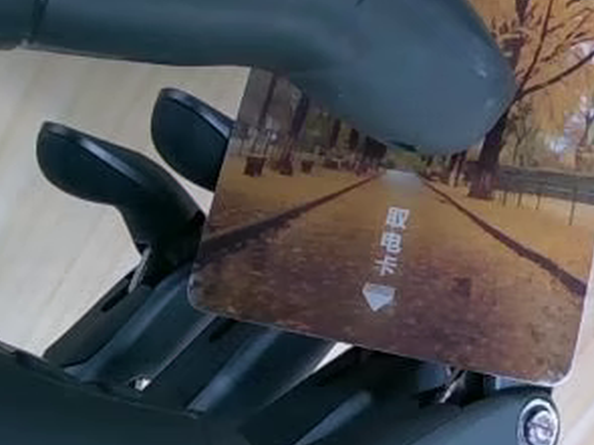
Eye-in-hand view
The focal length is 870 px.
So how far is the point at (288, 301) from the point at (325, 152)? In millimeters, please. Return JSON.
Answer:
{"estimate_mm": 24}
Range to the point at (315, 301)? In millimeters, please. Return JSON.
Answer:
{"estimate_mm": 136}
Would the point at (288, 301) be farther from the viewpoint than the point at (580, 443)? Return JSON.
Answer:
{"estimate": false}
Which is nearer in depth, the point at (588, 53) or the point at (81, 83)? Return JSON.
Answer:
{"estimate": "point at (588, 53)"}
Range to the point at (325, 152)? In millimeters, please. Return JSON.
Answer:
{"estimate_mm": 138}
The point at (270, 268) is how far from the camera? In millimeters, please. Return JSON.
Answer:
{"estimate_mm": 139}
